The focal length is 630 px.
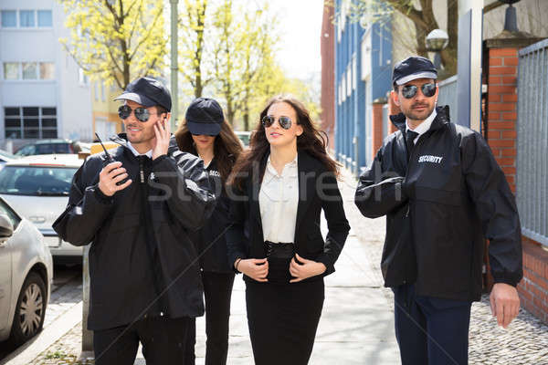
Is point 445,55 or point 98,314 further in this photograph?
point 445,55

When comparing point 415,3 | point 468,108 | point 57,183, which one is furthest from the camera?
point 415,3

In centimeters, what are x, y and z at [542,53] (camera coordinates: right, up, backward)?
(252, 121, -593)

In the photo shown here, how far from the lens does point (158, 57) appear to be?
68.7ft

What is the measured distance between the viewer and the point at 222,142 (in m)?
4.45

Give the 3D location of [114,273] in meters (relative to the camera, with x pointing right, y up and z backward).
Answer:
(-0.73, -0.42, -2.91)

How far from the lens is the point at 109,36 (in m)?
20.4

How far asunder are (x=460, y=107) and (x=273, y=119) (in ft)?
8.17

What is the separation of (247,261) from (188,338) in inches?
19.0

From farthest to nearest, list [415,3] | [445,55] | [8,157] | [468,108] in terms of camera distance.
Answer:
[8,157] → [415,3] → [445,55] → [468,108]

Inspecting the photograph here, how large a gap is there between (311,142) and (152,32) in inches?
747

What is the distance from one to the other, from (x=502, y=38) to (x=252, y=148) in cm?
398

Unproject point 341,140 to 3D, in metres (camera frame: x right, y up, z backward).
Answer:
(3.97, 2.46, -37.38)

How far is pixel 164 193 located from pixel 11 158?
54.5 ft

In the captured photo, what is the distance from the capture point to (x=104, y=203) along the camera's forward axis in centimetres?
279

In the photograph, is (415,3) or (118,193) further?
(415,3)

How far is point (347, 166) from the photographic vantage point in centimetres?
3288

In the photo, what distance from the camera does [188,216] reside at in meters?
2.95

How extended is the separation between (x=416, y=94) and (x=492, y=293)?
1.04m

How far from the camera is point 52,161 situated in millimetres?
8789

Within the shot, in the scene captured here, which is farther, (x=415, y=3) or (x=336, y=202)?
(x=415, y=3)

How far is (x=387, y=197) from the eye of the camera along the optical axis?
3.12m

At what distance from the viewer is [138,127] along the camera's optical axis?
9.84ft
